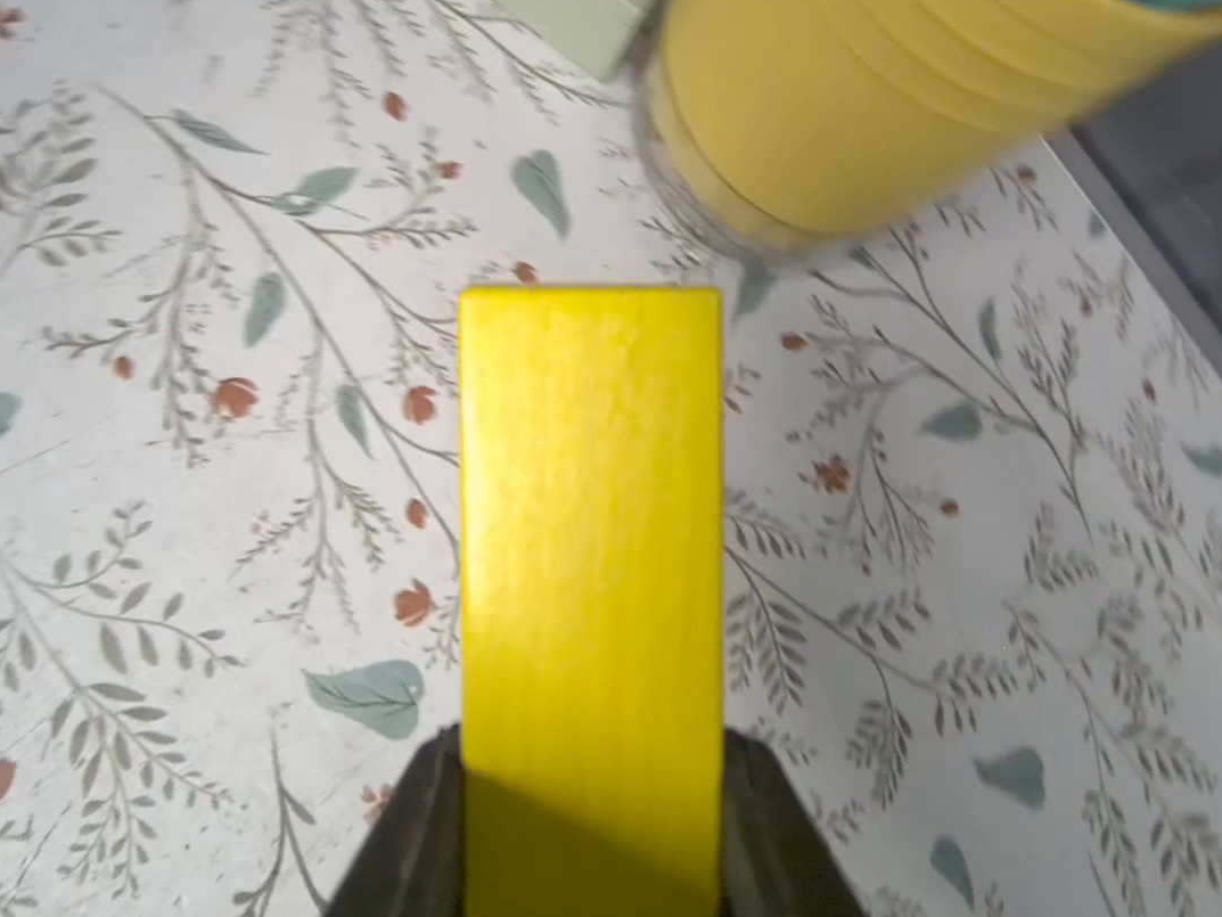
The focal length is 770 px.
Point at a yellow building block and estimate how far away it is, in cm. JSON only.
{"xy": [593, 697], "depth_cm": 8.2}
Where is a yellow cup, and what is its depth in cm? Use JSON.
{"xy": [882, 38], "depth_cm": 17.3}
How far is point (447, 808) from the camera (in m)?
0.081
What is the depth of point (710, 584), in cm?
8.3
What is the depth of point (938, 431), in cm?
29.9
